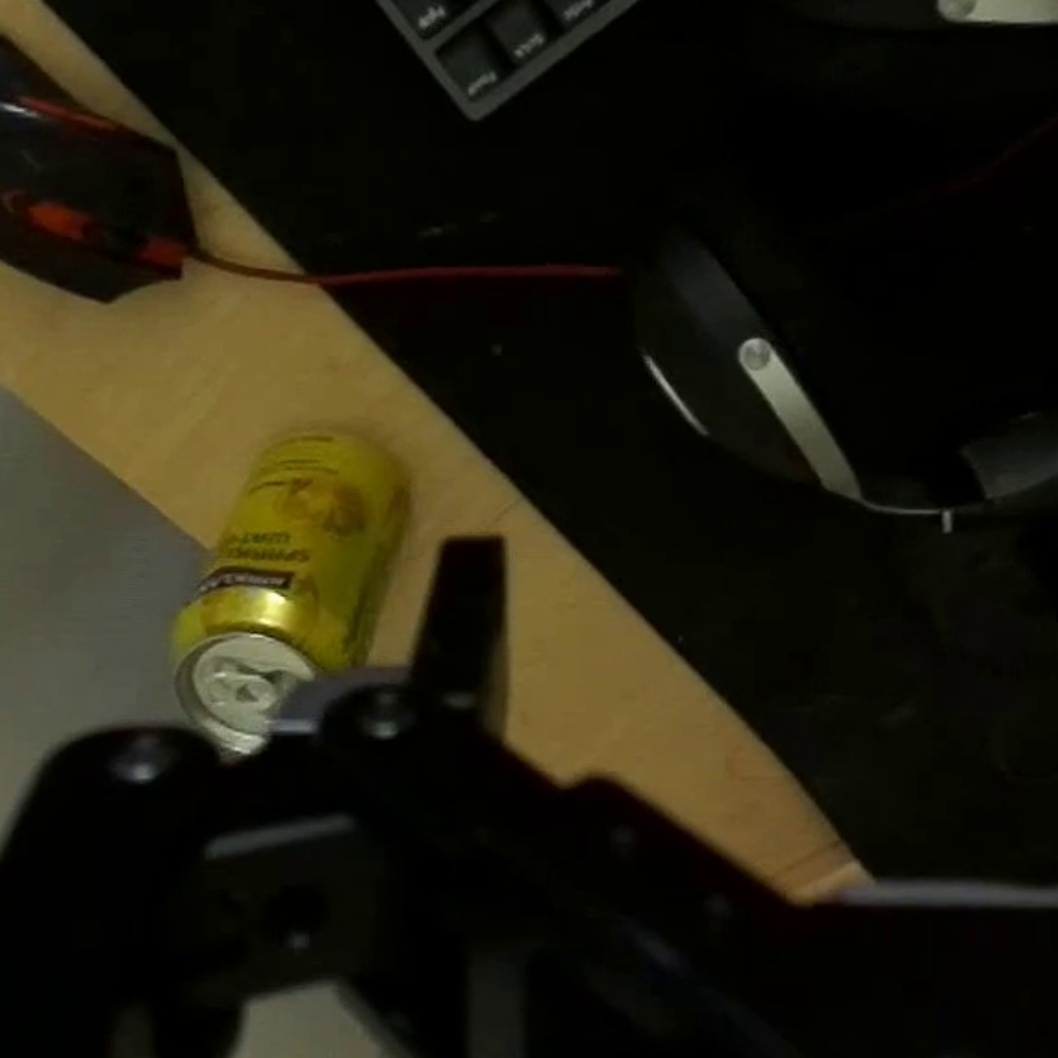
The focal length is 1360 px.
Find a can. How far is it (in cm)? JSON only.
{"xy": [277, 617], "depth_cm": 43.8}
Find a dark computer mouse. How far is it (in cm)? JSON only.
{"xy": [30, 173], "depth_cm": 45.1}
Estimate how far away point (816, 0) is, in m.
0.370
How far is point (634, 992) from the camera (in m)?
0.082
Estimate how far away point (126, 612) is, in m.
0.940
